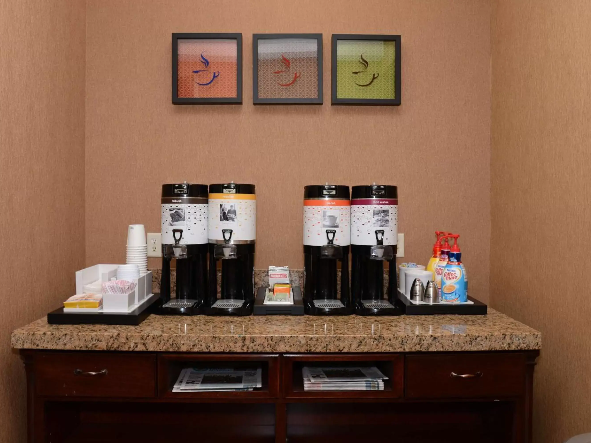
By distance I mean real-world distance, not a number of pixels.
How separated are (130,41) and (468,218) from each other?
1.64 metres

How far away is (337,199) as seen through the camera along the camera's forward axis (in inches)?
60.8

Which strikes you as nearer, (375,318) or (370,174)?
(375,318)

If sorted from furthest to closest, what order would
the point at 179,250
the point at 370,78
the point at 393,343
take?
the point at 370,78, the point at 179,250, the point at 393,343

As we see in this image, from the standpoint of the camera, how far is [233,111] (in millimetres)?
1827

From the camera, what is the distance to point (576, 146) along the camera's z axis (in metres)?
1.28

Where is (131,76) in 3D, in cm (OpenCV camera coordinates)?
(-70, -62, 183)

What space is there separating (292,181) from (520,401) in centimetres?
114

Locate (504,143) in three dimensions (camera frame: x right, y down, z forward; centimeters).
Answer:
(84, -32, 171)

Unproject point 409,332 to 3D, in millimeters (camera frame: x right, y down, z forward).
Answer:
(344, 336, 1284)

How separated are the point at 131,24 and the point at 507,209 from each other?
1742 mm

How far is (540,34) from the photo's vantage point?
1.48m

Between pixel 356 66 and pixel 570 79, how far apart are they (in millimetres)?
795

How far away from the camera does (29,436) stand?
1.29 meters

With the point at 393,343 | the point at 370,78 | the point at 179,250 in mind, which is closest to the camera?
the point at 393,343

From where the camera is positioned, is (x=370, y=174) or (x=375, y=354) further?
(x=370, y=174)

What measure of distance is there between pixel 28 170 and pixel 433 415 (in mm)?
1759

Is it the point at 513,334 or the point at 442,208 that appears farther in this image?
the point at 442,208

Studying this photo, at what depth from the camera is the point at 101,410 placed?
170cm

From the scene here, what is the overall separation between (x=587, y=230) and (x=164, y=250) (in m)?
1.35

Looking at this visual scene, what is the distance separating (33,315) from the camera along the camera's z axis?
57.4 inches

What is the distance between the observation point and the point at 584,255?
4.11 feet

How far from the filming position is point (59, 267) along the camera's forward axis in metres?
1.64
